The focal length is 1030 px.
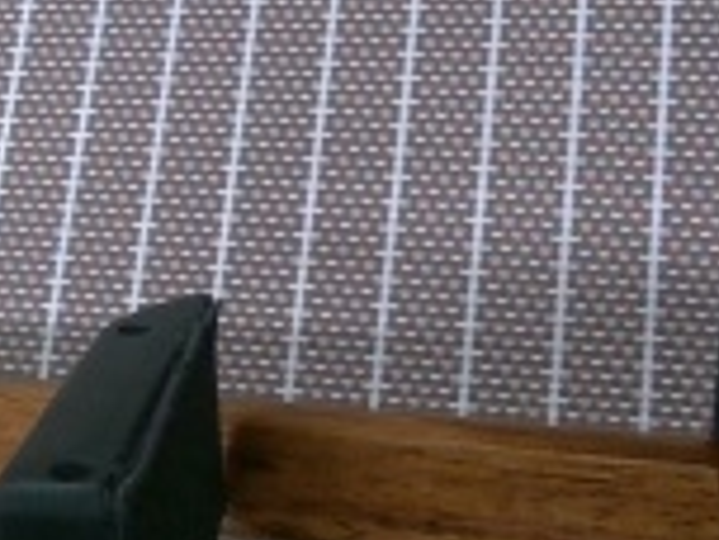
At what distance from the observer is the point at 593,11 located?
15.6cm

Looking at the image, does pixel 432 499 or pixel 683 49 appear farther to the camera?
pixel 683 49

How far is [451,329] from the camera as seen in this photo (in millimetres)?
150

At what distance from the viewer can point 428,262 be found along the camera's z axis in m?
0.15

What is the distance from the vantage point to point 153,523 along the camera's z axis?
7.6 centimetres

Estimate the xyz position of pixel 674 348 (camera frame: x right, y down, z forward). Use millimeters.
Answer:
(45, 11, 144)

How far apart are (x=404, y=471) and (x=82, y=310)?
0.262 ft

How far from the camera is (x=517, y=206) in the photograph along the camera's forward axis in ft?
0.50

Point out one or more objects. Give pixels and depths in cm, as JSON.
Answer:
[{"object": "striped placemat", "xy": [404, 16], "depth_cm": 16.1}, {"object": "wooden handle", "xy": [475, 499], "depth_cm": 9.2}]

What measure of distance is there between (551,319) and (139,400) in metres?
0.08

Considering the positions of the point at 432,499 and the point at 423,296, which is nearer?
the point at 432,499

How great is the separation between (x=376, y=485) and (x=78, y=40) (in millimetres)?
103

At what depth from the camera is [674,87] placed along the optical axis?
15.2 cm

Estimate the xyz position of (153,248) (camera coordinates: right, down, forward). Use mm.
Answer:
(-31, -3, 159)

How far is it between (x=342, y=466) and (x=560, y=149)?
74 mm

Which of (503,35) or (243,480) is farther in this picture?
(503,35)

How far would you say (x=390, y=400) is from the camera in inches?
5.85

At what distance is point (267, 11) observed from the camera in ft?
0.54
